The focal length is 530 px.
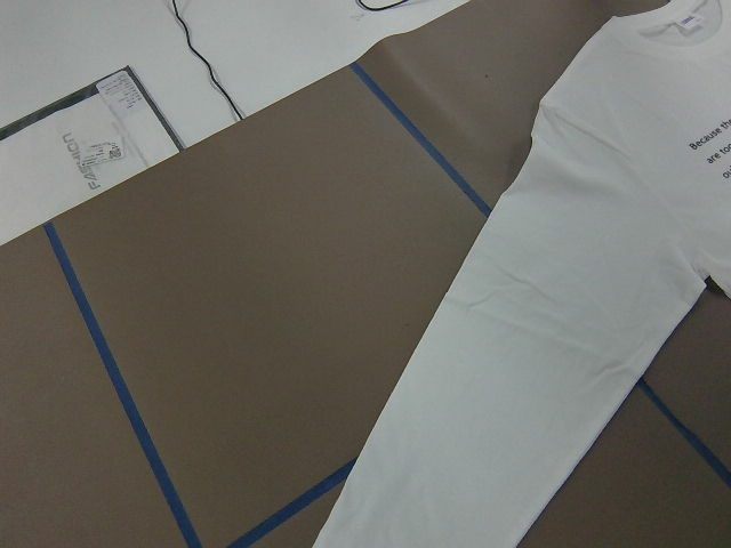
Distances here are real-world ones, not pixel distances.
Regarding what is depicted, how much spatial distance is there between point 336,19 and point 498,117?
378 millimetres

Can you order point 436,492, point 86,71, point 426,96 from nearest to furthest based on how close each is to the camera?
1. point 436,492
2. point 426,96
3. point 86,71

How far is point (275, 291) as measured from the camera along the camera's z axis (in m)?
0.53

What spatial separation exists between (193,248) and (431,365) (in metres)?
0.27

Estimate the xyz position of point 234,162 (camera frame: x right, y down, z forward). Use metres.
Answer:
(-0.149, -0.130, 0.602)

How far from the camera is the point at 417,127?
61.3cm

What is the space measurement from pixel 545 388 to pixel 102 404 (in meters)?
0.41

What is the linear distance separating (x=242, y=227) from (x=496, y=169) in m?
0.28

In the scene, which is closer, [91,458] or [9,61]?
[91,458]

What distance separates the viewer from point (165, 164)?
23.82 inches

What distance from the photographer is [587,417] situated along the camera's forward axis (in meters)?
0.47

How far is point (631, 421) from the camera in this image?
46.4 cm

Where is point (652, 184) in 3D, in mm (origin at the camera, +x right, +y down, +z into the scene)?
(305, -99, 564)

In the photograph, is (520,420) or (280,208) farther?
(280,208)

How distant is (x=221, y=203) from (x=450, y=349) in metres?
0.29

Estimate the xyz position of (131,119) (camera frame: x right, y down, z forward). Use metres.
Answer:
(-0.341, -0.230, 0.774)

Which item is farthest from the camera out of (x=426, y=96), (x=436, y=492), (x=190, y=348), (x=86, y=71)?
(x=86, y=71)

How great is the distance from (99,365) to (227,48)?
0.55m

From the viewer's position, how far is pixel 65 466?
0.47m

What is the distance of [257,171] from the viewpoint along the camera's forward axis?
1.955 feet

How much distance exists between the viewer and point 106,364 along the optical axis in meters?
0.51

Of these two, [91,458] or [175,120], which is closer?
[91,458]

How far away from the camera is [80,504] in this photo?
455mm
